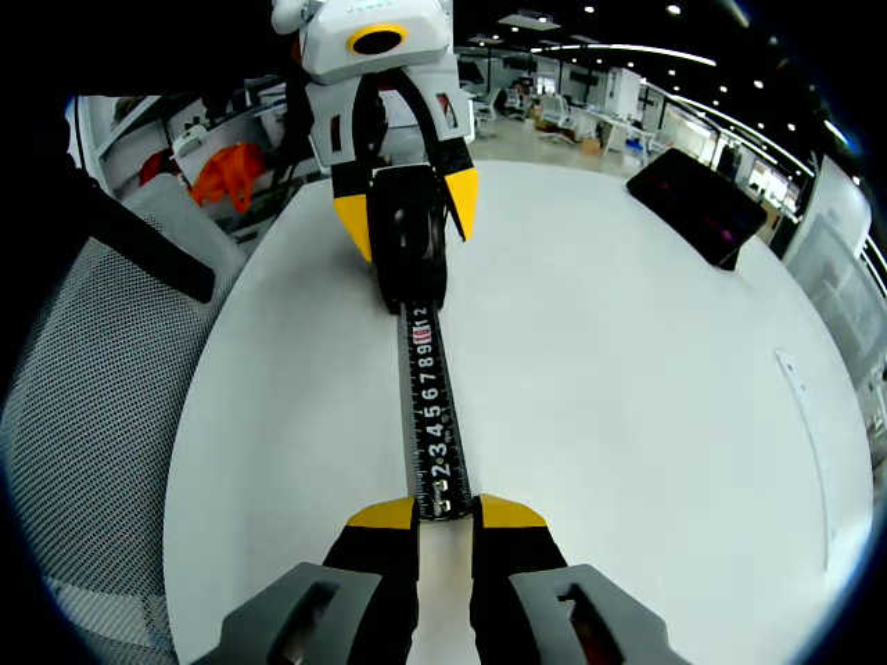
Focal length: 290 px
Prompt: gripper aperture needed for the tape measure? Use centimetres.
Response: approximately 2.3 cm

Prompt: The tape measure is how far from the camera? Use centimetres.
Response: approximately 11.8 cm

